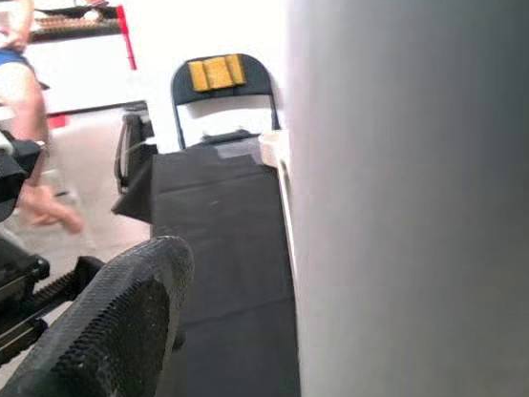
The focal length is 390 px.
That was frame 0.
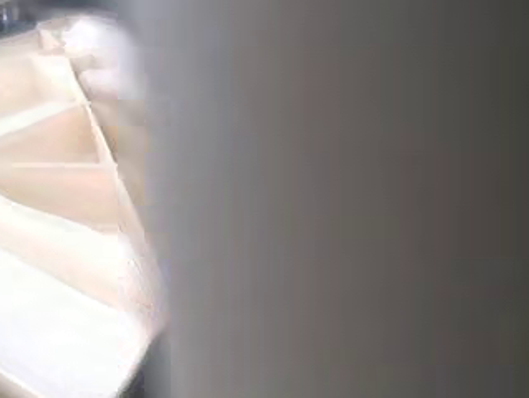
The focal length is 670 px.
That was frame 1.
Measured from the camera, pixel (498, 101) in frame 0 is 6.9 cm away.
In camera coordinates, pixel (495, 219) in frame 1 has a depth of 5.9 cm.
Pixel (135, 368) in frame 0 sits 6.7 cm from the camera.
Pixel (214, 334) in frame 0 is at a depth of 29.2 cm.
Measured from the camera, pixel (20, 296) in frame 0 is 21.2 cm away.
